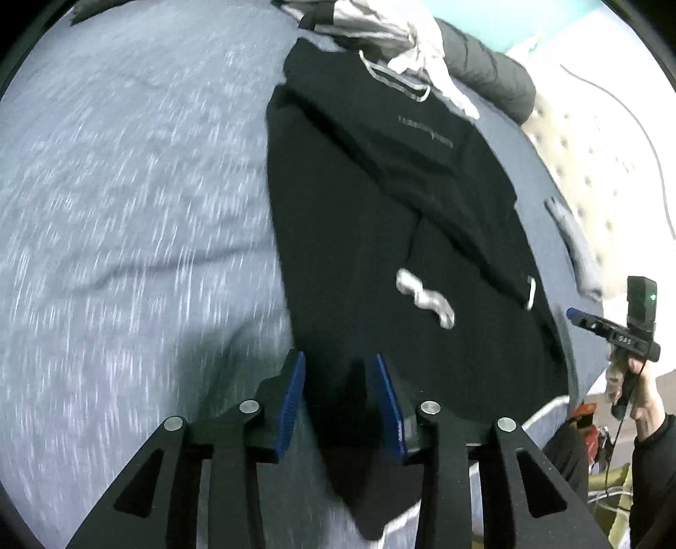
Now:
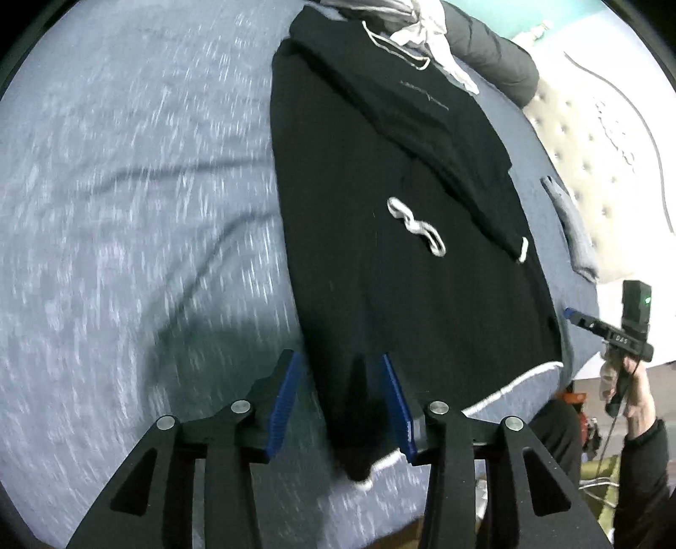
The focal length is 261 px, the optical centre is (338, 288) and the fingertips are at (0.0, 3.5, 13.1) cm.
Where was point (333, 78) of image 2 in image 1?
[332, 131]
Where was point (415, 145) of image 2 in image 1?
[422, 202]
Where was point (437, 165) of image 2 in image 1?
[446, 223]
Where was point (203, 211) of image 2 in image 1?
[206, 312]
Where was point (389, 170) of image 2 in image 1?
[396, 237]
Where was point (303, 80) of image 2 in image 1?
[300, 135]
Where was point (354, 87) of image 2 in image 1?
[355, 140]
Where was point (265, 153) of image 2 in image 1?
[265, 233]
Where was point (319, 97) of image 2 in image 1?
[319, 155]
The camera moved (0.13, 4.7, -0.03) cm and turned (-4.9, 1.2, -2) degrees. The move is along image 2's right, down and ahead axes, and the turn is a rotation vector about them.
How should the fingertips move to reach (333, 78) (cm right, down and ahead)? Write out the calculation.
Match in image 1: (332, 131)
Lens distortion: too large to triangulate
Depth by eye ~ 20.4 cm
Right of the camera ~ -0.5 cm
Down from the camera ~ -21.5 cm
Offset = (right, down, depth) - fingertips = (-0.5, -21.5, 20.4) - (0.0, 3.5, 13.1) = (-0.5, -25.0, 7.3) cm
Would the fingertips close on that exact spot? no
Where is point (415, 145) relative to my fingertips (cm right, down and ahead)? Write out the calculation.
Match in image 1: (422, 202)
Lens distortion: too large to triangulate
Depth by eye ~ 24.3 cm
Right of the camera ~ 8.4 cm
Down from the camera ~ -15.5 cm
Offset = (right, down, depth) - fingertips = (8.4, -15.5, 24.3) - (0.0, 3.5, 13.1) = (8.4, -19.0, 11.2) cm
Would the fingertips close on that exact spot? no
